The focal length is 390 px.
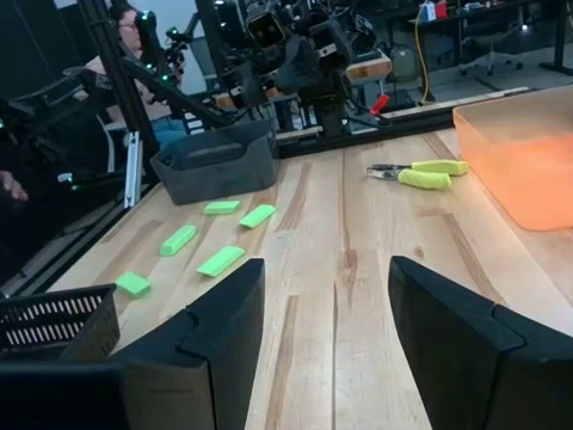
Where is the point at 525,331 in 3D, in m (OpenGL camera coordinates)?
(0.041, -0.020, -0.066)

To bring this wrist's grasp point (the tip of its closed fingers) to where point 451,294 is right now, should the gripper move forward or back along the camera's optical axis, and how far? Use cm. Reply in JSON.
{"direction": "back", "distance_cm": 2.7}

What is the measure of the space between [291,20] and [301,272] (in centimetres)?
36.7

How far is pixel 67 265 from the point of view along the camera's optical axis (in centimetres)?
54.4

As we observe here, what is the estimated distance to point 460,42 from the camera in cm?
424.5

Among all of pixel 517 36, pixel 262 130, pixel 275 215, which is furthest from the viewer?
pixel 517 36

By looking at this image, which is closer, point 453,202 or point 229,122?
point 453,202

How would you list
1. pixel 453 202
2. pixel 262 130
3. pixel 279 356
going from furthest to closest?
pixel 262 130 → pixel 453 202 → pixel 279 356

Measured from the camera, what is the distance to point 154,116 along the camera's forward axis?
0.78 meters

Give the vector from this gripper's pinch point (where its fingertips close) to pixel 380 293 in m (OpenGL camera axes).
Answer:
(0.069, -0.050, -0.232)

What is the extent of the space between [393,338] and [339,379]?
0.172 ft

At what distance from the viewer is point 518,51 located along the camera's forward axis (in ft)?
14.10

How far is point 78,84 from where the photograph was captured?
716 millimetres

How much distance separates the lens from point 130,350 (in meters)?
0.06

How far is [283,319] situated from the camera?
341 mm

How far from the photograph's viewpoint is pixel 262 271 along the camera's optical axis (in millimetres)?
99

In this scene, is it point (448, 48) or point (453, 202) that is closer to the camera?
point (453, 202)

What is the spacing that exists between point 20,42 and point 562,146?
140.20 inches

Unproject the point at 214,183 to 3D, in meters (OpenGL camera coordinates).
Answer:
(-0.111, 0.049, -0.610)

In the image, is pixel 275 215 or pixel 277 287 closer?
pixel 277 287

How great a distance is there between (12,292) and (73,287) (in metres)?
0.08

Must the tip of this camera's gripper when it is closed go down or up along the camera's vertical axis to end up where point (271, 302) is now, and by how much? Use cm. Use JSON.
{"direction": "down", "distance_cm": 6.3}

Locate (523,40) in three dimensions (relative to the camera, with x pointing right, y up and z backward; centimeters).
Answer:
(265.1, 195.6, -424.1)

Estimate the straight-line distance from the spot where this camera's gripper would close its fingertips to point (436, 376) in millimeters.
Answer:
36

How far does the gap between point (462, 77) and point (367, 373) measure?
4.86 metres

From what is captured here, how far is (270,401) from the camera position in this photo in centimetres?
26.8

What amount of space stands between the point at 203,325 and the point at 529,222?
1.262ft
